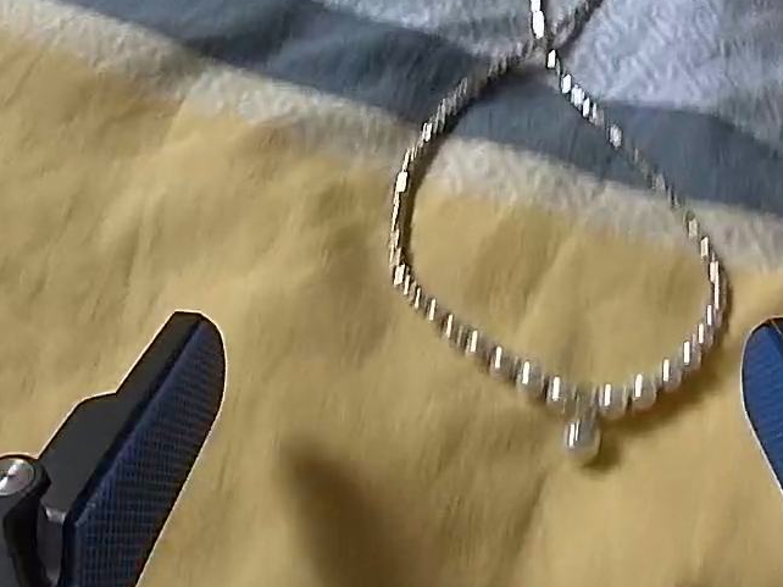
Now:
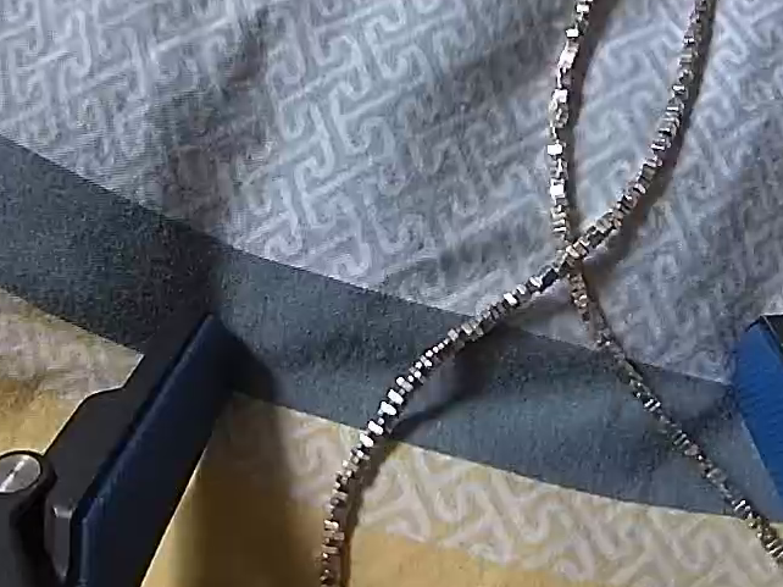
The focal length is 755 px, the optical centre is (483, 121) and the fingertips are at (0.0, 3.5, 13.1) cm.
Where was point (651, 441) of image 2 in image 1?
[605, 144]
